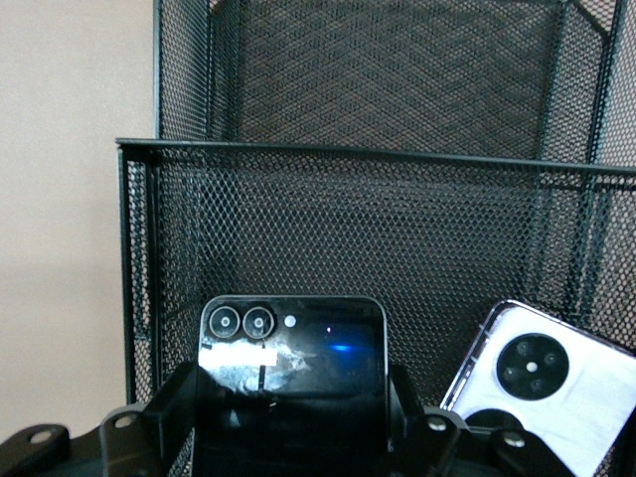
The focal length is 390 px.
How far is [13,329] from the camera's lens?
326 mm

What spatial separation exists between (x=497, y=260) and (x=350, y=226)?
4.72 inches

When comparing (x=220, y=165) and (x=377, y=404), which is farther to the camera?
(x=220, y=165)

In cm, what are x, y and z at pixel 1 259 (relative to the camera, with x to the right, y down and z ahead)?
(-26.6, 1.6, 31.7)

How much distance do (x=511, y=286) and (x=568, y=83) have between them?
0.502 feet

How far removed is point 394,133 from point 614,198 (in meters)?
0.148

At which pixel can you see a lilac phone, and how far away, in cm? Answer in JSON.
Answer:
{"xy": [546, 382], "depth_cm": 18.0}

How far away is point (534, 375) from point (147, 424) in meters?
0.166

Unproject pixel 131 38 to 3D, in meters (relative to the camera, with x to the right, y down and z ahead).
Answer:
(-0.144, -0.154, 0.290)

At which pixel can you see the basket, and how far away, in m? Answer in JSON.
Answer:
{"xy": [378, 156], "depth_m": 0.157}

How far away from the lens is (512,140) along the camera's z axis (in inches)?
11.53

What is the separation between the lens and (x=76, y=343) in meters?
0.327

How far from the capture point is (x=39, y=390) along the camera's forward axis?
334 mm

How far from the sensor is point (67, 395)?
1.096 feet

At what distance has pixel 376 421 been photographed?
14.2cm

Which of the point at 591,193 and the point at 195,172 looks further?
the point at 591,193

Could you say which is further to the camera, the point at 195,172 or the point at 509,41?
the point at 509,41

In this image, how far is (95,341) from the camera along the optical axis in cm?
32.6

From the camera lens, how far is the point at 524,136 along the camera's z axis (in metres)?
0.292
